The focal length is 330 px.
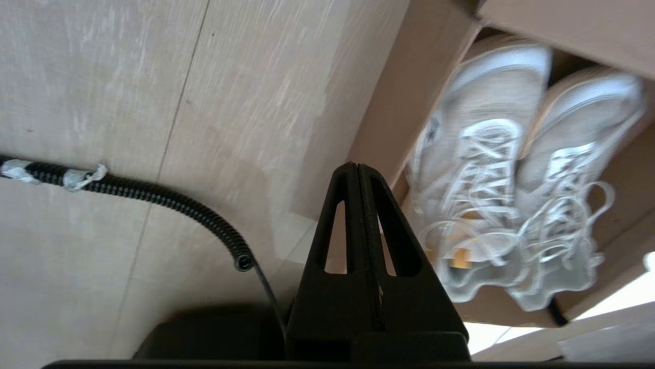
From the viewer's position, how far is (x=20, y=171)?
0.371 meters

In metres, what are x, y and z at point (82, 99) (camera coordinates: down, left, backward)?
(-0.091, 0.248, -0.339)

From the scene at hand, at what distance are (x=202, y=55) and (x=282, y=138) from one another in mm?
118

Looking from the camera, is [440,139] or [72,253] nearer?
[440,139]

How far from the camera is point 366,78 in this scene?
0.341m

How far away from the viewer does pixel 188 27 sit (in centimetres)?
30.1

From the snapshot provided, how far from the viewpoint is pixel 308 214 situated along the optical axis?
46.5 cm

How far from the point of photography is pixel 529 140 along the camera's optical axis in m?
0.290

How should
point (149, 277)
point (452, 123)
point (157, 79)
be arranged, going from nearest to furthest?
point (452, 123) < point (157, 79) < point (149, 277)

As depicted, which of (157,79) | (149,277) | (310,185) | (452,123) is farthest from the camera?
(149,277)

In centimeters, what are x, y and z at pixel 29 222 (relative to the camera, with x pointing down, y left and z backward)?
(4.6, 40.0, -45.0)

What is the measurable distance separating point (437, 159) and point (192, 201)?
0.290 m

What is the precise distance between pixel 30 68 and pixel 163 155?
13.9 cm

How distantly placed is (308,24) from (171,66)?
14.0 centimetres

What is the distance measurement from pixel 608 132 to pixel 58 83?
0.510 metres

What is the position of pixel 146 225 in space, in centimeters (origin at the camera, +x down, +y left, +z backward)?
(5.2, 25.1, -46.6)

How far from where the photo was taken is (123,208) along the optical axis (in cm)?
44.3

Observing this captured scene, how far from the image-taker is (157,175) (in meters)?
0.406

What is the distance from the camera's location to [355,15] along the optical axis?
11.88 inches

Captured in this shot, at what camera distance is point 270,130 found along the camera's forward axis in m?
0.374

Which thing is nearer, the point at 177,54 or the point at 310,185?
the point at 177,54

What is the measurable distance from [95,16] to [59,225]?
0.310 meters
